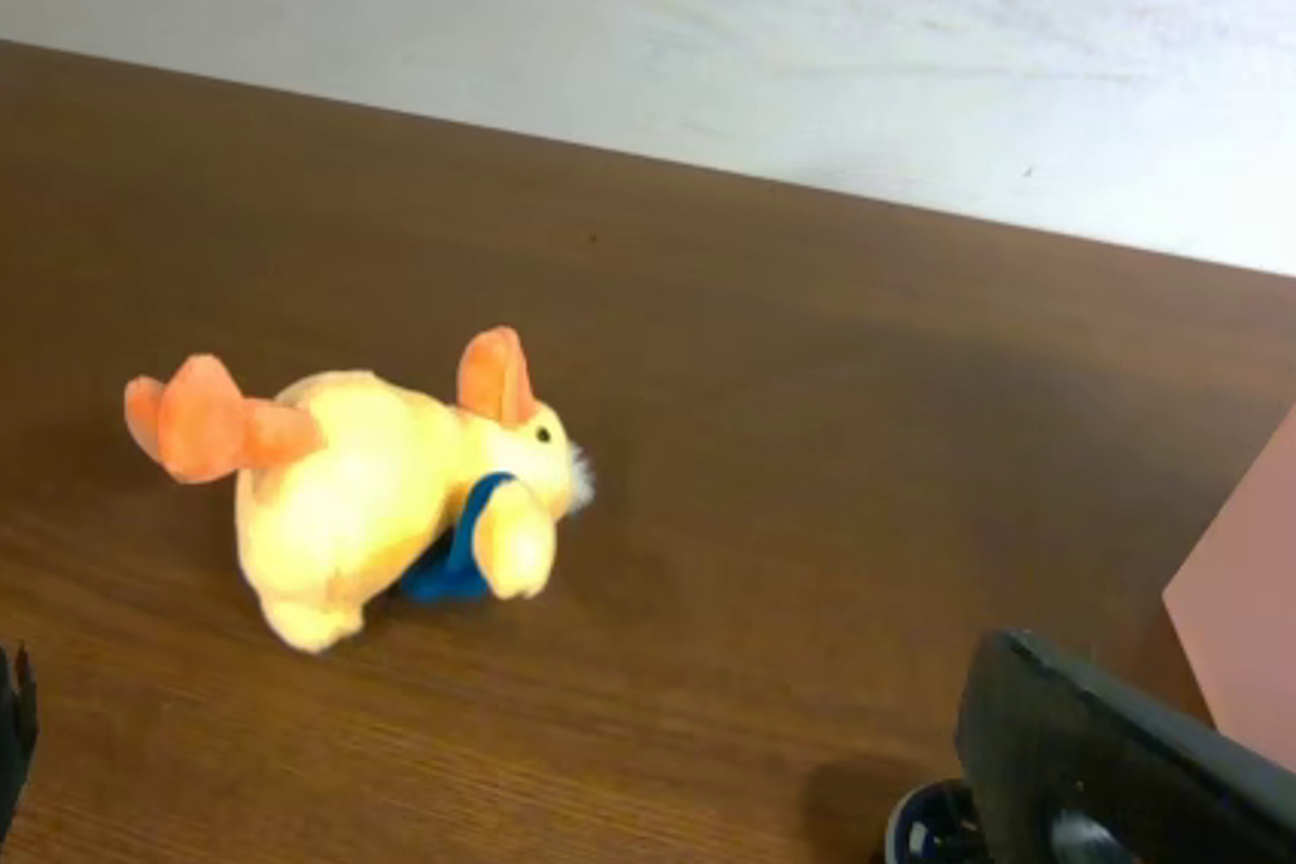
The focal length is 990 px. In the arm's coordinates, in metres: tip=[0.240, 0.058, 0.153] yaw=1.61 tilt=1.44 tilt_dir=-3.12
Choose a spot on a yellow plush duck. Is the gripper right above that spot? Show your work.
Yellow plush duck: pixel (409, 491)
Where the gripper would land: below the image
Gap right in the image ≈ -0.015 m
Gap up in the image ≈ 0.148 m
Image right, in the arm's axes = (cos(yaw), sin(yaw)) = (cos(1.61), sin(1.61)) = (-0.039, 0.999)
Image up, in the arm's axes = (-sin(yaw), cos(yaw)) = (-0.999, -0.039)
Move = gap right × image right + gap up × image up = -0.015 × (-0.039, 0.999) + 0.148 × (-0.999, -0.039) = (-0.147, -0.021) m
Goal = tip + move = (0.240, 0.058) + (-0.147, -0.021) = (0.093, 0.037) m
Distance to move = √((-0.147)² + (-0.021)²) = 0.148 m
Lined up (within 0.02 m)? 0.148 ≥ 0.02, so no
